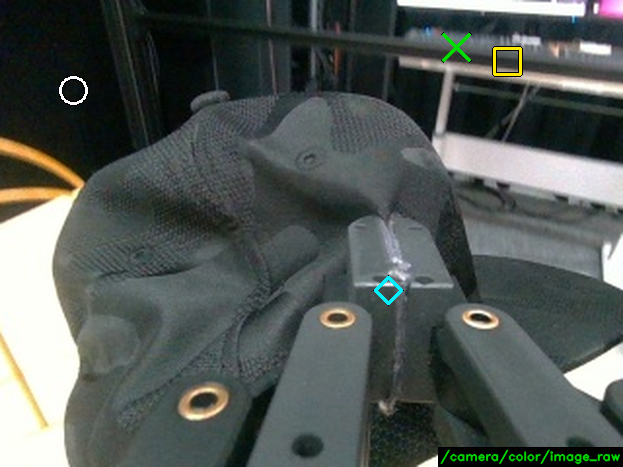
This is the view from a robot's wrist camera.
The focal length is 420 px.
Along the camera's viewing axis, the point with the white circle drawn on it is 147 cm out.
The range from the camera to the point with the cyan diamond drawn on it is 8 cm.
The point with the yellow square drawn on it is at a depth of 94 cm.
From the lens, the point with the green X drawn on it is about 98 cm away.
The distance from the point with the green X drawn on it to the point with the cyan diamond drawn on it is 106 cm.
